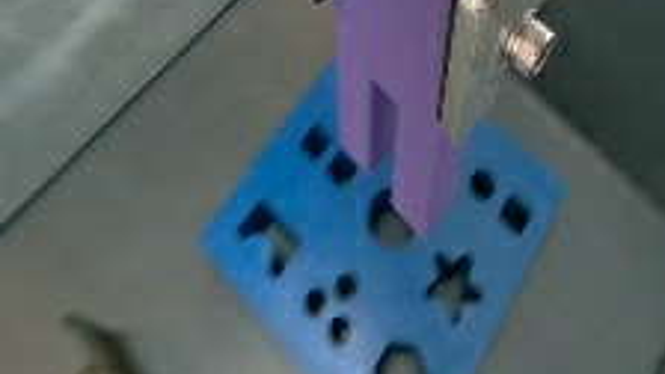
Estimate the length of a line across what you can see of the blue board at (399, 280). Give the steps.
Physical size ~ 23.6 cm
Edges: (233, 193), (493, 330)
Size in pixels = sqrt((493 - 233)**2 + (330 - 193)**2) = 294 px
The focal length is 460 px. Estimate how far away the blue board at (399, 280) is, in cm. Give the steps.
Distance from the camera = focal length * physical size / size in pixels = 460 * 23.6 / 294 = 36.9 cm
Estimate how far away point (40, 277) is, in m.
0.442
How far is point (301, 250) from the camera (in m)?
0.391
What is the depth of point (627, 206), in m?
0.443
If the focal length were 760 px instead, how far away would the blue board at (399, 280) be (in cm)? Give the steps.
Distance from the camera = focal length * physical size / size in pixels = 760 * 23.6 / 294 = 61.0 cm
